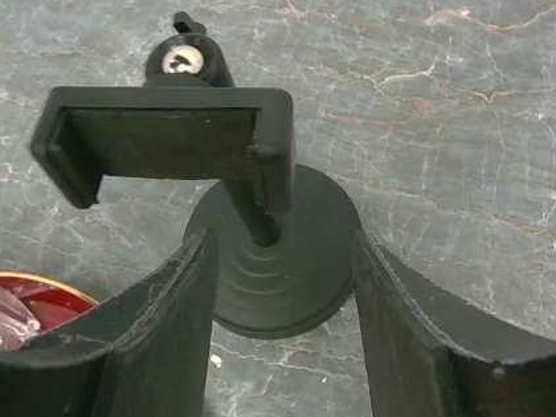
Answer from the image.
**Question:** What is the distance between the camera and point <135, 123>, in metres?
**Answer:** 0.15 m.

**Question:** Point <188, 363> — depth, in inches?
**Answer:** 4 in, roughly.

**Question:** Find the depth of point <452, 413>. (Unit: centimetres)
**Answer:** 6 cm.

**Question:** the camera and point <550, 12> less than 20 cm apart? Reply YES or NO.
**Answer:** NO

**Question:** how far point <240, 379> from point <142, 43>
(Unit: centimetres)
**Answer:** Roughly 28 cm.

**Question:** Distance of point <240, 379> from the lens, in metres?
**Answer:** Somewhere near 0.30 m.

